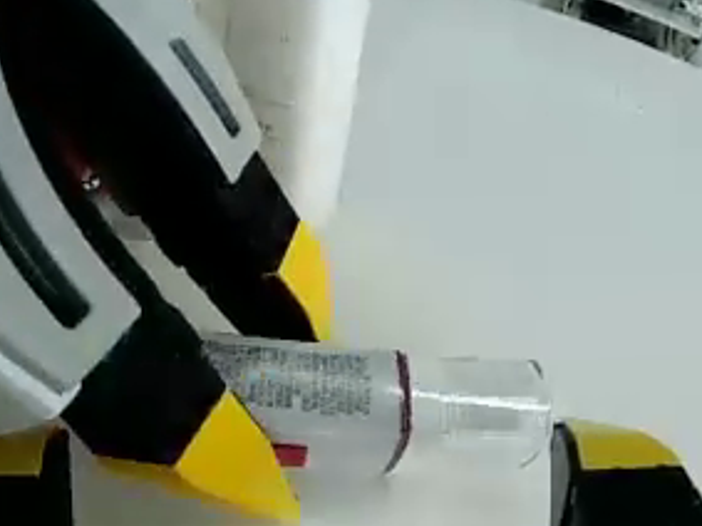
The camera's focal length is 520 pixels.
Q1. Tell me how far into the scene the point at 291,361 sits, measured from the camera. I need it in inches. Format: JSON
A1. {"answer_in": 5}

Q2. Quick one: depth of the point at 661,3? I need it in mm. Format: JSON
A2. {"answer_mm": 2846}

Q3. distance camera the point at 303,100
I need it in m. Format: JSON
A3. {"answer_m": 0.17}

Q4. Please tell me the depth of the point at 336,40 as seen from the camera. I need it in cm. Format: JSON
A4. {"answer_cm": 16}

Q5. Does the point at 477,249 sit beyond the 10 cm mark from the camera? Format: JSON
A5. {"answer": true}

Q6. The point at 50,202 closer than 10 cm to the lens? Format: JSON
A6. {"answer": true}

